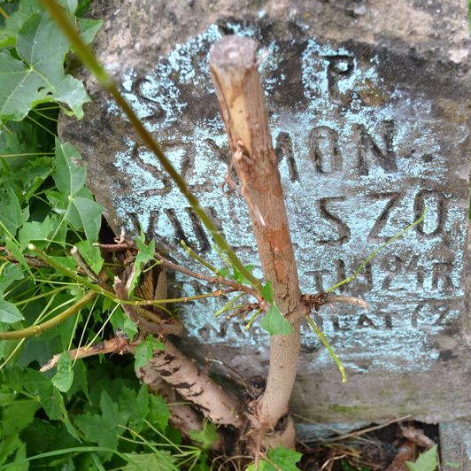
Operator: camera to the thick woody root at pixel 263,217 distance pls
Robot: 38.4 inches
